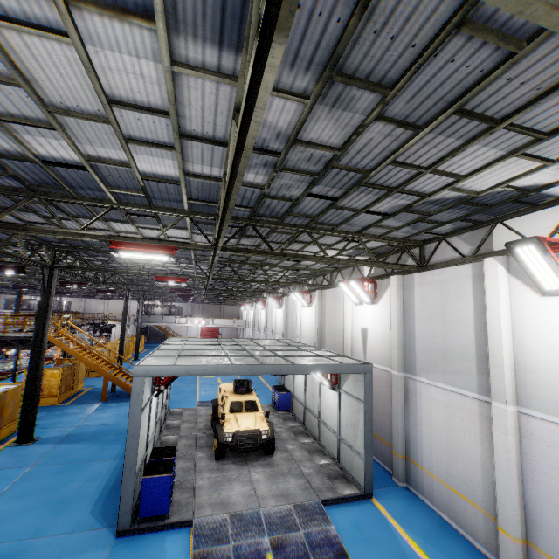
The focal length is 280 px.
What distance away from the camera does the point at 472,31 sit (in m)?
2.85

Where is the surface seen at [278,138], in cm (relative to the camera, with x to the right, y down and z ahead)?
(-2, -243, 482)

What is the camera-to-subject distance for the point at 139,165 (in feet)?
19.4

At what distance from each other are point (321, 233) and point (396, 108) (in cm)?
565

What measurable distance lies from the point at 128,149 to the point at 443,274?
9.74 metres

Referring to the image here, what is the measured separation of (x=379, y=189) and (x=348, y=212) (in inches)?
67.9

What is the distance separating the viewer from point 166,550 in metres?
7.25

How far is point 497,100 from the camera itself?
380cm

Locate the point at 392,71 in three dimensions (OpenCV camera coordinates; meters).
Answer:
(1.39, -2.55, 3.43)

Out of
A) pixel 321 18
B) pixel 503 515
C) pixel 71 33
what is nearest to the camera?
pixel 321 18

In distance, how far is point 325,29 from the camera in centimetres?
296

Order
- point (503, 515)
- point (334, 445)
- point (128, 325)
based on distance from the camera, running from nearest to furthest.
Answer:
point (503, 515) → point (334, 445) → point (128, 325)

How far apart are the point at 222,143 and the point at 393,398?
11001 millimetres

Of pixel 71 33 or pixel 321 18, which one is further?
pixel 71 33

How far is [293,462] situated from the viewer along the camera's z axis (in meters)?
11.5

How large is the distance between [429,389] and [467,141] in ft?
27.1

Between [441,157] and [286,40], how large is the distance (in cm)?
447

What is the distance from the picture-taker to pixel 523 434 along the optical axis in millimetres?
6906

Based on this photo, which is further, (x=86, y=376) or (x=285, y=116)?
(x=86, y=376)

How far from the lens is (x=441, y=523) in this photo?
340 inches

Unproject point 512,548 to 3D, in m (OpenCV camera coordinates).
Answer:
(5.63, 6.51, 6.76)

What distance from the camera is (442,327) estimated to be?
945 cm

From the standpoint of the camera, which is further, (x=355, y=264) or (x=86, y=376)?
(x=86, y=376)
